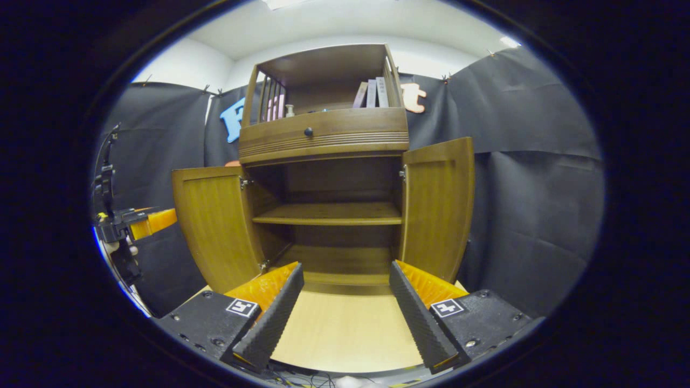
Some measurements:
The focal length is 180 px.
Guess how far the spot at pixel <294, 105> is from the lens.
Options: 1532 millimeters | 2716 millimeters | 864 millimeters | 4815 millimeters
864 millimeters
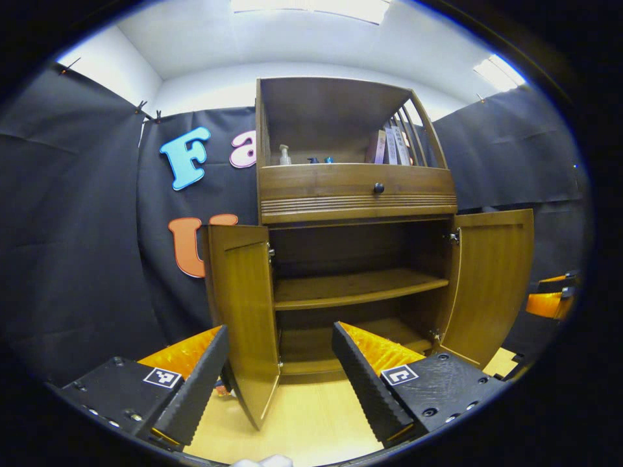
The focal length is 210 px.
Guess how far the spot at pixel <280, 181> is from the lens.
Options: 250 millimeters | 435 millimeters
435 millimeters
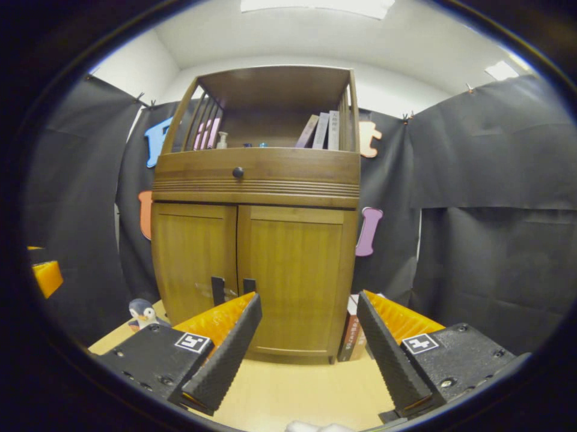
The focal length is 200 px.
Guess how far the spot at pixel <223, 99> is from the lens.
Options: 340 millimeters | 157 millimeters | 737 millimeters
737 millimeters
